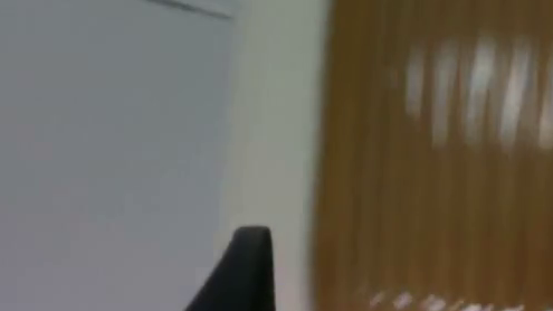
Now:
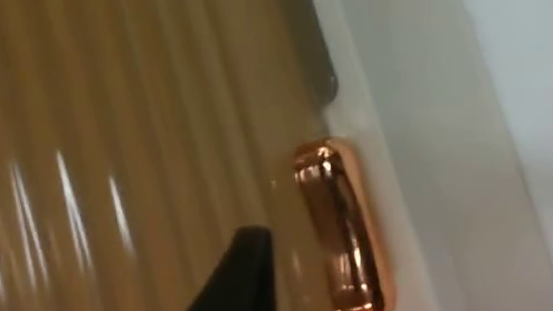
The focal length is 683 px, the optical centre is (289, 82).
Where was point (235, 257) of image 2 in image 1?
on the gripper
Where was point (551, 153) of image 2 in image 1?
out of view
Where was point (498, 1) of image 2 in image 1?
out of view
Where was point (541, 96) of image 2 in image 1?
out of view
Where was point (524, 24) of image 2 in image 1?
out of view
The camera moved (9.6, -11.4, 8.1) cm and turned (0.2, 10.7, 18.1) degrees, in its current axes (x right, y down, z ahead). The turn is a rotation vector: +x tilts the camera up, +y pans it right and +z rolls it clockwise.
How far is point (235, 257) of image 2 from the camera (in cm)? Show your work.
Same point in image 1: it moves with the camera, so can't triangulate
Depth by eye ≈ 13.2 cm
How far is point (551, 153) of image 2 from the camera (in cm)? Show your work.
Same point in image 1: out of view, so can't triangulate
Depth by eye ≈ 26.3 cm
